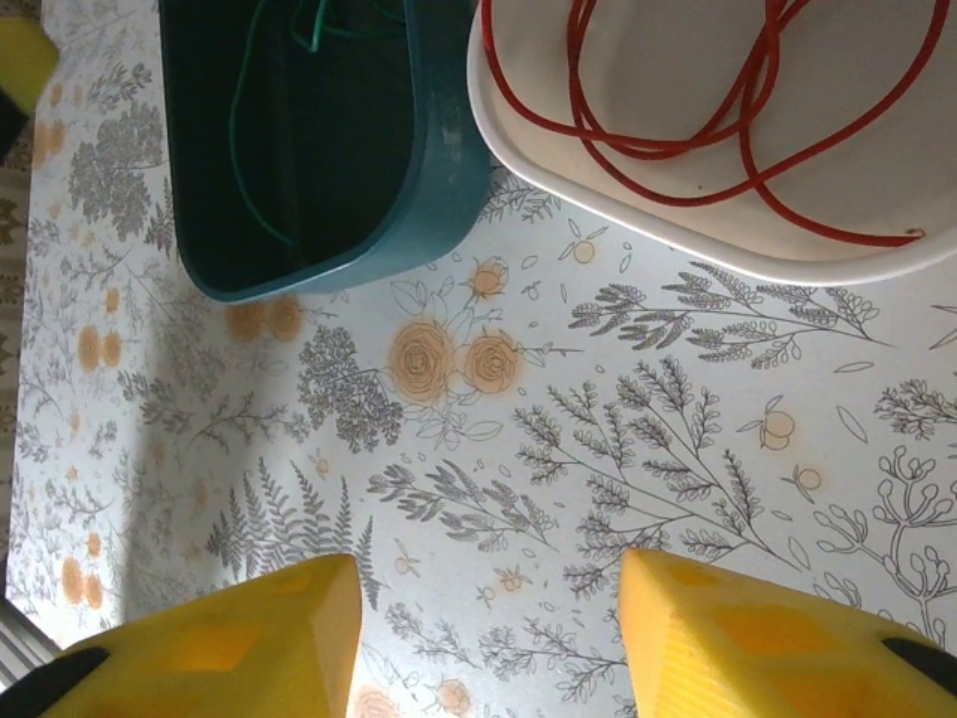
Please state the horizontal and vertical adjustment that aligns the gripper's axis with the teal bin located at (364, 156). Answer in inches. left by 2.4 in, then up by 1.5 in
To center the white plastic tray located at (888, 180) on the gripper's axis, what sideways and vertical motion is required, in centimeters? right by 12.8 cm, then up by 4.6 cm
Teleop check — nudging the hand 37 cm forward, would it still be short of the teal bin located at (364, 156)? no
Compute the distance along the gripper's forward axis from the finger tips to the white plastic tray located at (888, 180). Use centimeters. 11.8 cm
